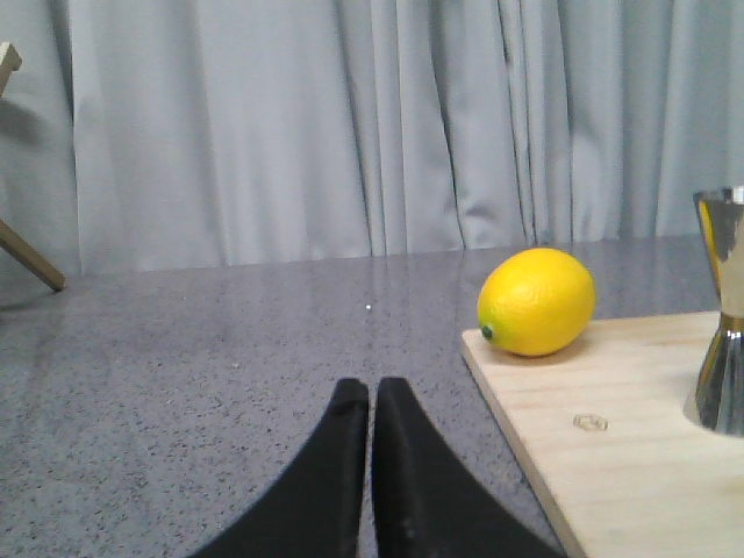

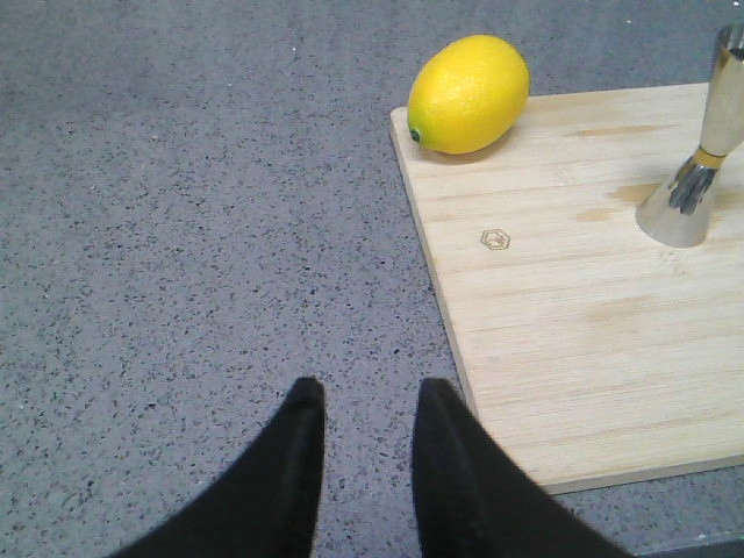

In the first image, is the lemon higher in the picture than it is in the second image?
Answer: no
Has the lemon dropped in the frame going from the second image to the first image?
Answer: yes
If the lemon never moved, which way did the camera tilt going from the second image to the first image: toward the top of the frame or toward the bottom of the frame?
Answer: toward the top of the frame
